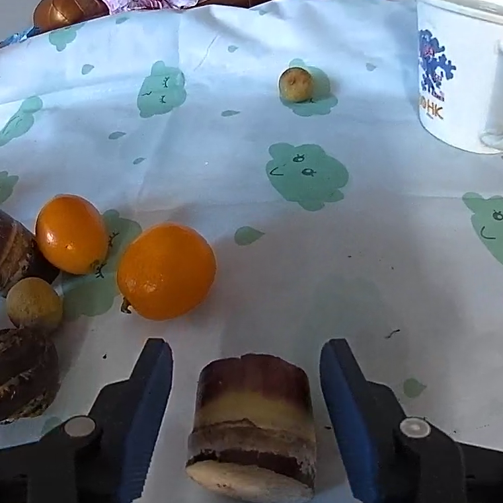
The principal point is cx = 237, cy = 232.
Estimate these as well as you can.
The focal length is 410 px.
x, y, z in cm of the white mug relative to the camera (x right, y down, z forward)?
(13.1, -11.1, 17.3)
